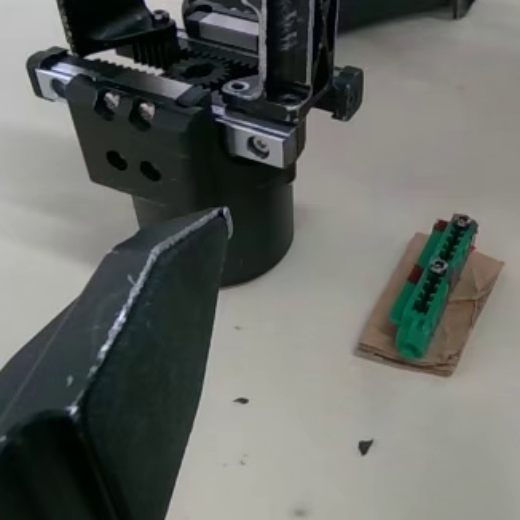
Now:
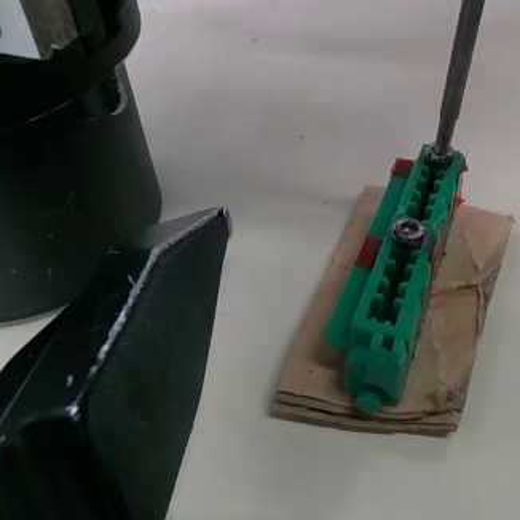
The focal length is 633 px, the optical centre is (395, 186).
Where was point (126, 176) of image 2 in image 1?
[284, 214]
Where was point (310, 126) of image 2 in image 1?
[386, 190]
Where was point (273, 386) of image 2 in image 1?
[357, 340]
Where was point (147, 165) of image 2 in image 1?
[292, 207]
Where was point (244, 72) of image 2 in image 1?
[345, 146]
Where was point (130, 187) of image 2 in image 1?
[284, 220]
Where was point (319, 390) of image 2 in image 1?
[381, 345]
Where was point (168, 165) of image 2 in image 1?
[297, 205]
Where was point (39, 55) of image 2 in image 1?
[282, 167]
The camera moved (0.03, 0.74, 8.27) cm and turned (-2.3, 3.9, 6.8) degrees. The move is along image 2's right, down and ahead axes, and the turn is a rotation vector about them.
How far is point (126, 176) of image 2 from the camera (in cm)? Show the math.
Match in image 1: (284, 214)
Lens distortion: small
Corrected for the turn = (284, 214) rotated by (2.3, -3.9, -6.8) degrees = (242, 205)
Disparity in x = 242 - 126 = 116 px
Pixels from centre = 242 - 395 = -153 px
Depth = (focal length * move right - pixels from centre * move ahead) / disparity = (633 * 0.03 - (-153) * 8.27) / 116 = (18.99 - (-1265.31)) / 116 = 1284.3 / 116 = 11.1 cm
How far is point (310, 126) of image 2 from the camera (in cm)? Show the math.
Match in image 1: (386, 190)
Lens distortion: small
Corrected for the turn = (386, 190) rotated by (2.3, -3.9, -6.8) degrees = (342, 168)
Disparity in y = 168 - 126 = 42 px
Pixels from centre = 168 - 186 = -18 px
Depth = (focal length * move down - pixels from centre * move ahead) / disparity = (633 * 0.74 - (-18) * 8.27) / 42 = (468.42 - (-148.86)) / 42 = 617.28 / 42 = 14.7 cm
